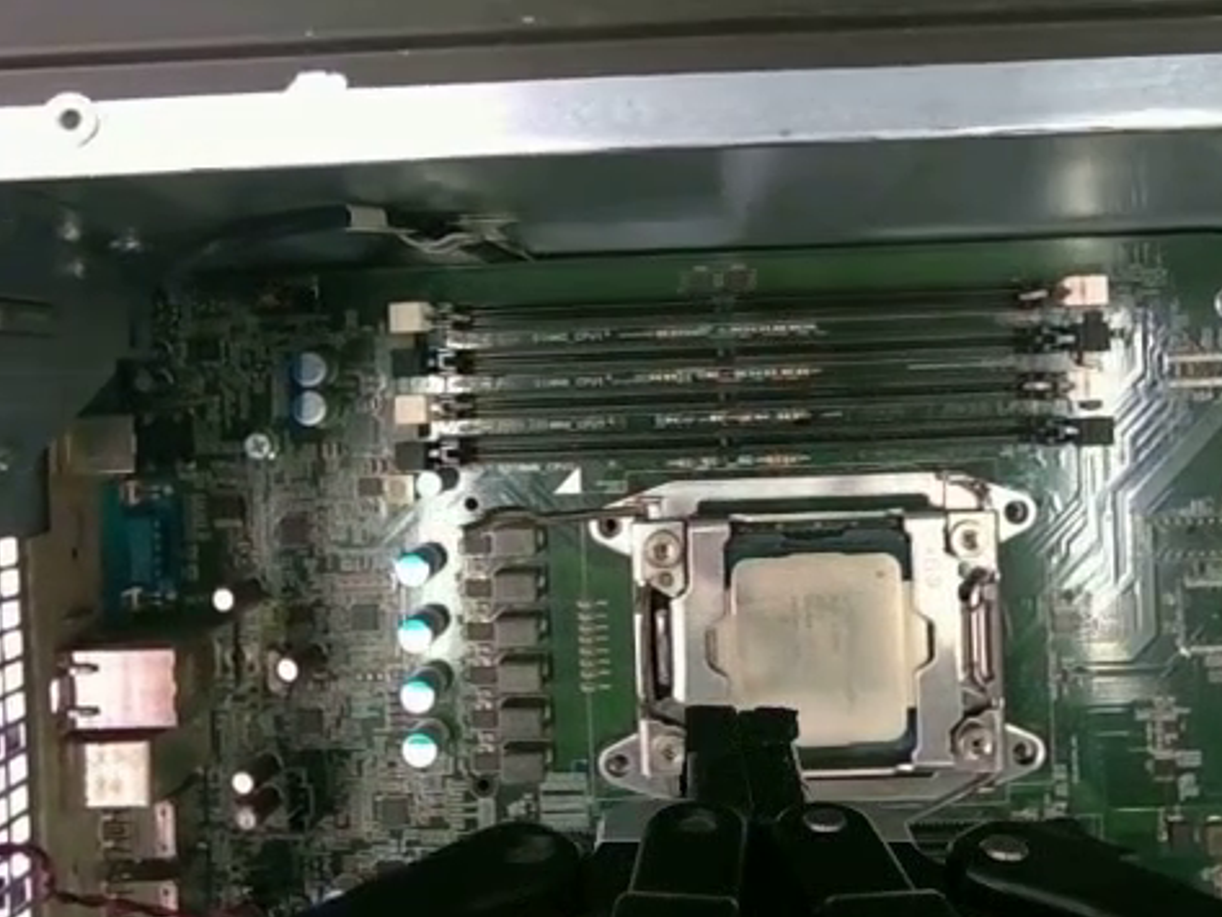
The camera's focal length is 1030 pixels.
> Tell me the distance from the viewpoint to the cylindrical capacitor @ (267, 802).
around 0.234m
